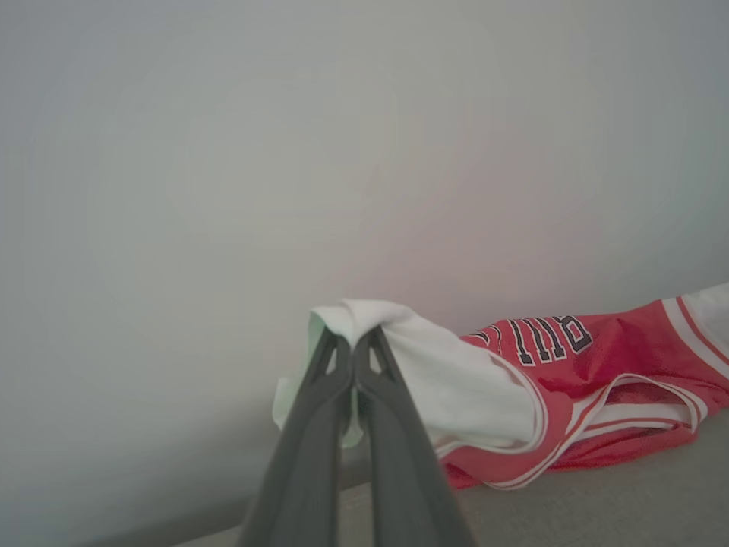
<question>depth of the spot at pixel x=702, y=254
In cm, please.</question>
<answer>35.7 cm.</answer>
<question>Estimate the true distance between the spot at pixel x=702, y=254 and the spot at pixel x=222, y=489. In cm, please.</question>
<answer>50.0 cm.</answer>
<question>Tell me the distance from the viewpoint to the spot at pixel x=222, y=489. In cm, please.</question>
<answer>32.2 cm.</answer>
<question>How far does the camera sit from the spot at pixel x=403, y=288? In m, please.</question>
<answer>0.317 m.</answer>
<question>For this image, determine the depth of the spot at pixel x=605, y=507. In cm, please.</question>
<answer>21.8 cm.</answer>
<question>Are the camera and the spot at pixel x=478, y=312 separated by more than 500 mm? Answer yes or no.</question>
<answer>No.</answer>
